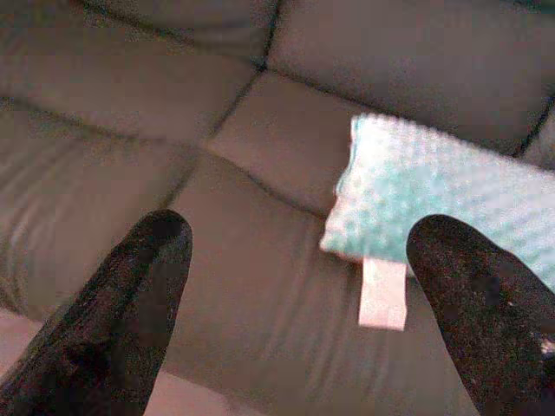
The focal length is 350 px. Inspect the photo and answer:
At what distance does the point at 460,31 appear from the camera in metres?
0.589

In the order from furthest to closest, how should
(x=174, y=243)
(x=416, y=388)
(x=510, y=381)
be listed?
(x=416, y=388), (x=174, y=243), (x=510, y=381)

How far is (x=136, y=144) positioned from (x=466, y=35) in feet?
1.843

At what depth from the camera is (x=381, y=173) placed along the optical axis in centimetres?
38.7

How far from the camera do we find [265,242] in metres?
0.386

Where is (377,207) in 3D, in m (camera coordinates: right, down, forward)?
(0.101, -0.002, 0.367)

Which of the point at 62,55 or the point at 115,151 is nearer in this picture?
the point at 115,151

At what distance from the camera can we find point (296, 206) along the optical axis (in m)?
0.457

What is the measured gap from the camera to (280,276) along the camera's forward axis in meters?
0.364

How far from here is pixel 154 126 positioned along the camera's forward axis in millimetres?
491

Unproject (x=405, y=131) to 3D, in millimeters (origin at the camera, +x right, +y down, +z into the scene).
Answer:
(158, -100, 444)

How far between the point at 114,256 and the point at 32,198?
0.361 meters

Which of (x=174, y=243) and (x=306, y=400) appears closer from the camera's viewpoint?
(x=174, y=243)

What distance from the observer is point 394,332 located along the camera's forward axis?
35.2 centimetres

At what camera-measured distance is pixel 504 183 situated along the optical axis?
1.346 feet

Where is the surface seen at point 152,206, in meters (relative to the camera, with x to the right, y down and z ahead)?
(-0.143, -0.004, 0.389)

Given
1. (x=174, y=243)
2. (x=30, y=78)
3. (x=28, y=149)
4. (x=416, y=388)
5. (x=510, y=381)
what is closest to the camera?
(x=510, y=381)

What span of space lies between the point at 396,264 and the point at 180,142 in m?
0.323

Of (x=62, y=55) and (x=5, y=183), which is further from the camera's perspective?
(x=62, y=55)

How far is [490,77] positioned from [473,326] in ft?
2.213

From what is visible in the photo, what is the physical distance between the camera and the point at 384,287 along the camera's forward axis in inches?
14.14

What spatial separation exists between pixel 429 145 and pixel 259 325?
289mm

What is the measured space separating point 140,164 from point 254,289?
214 mm
